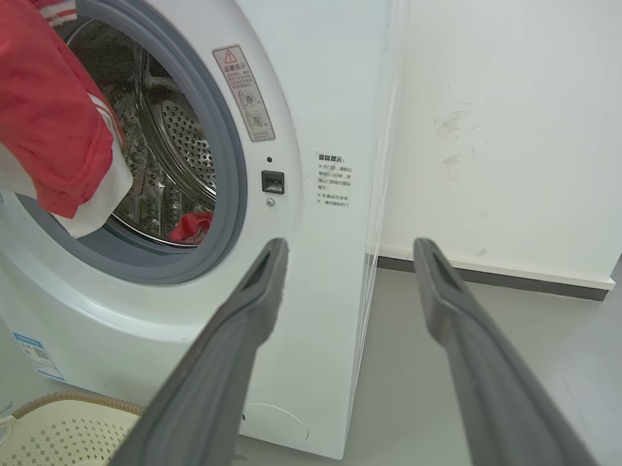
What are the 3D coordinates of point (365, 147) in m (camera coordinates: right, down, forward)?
(0.045, -0.071, 0.259)

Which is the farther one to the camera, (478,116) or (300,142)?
(478,116)

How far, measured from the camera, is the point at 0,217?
1.543 feet

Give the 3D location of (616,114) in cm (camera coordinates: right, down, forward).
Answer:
(68.0, -26.5, 62.2)

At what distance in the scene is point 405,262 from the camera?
965 mm

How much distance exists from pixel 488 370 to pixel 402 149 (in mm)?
818

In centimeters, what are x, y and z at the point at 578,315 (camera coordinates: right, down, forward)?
(73.4, 22.9, 79.5)

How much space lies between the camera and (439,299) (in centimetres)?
8.3

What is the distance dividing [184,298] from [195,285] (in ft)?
0.111

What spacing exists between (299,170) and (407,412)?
1.776ft

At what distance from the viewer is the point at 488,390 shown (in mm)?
61

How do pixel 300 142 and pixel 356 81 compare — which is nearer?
pixel 356 81

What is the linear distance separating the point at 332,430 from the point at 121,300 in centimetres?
36.0

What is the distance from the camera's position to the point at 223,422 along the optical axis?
0.212 ft

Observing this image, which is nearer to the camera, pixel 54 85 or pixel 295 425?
pixel 54 85

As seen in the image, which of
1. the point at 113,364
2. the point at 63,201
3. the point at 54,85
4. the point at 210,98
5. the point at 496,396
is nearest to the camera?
the point at 496,396

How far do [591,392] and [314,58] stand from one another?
84.2 centimetres

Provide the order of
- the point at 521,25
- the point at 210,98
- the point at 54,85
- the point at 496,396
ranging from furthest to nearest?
the point at 521,25 > the point at 210,98 > the point at 54,85 > the point at 496,396

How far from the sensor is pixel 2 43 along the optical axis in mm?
191

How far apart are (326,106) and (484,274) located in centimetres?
84.6

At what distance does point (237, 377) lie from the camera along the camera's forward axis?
0.072m

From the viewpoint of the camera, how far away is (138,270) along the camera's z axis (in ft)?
1.455

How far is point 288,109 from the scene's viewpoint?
263 mm
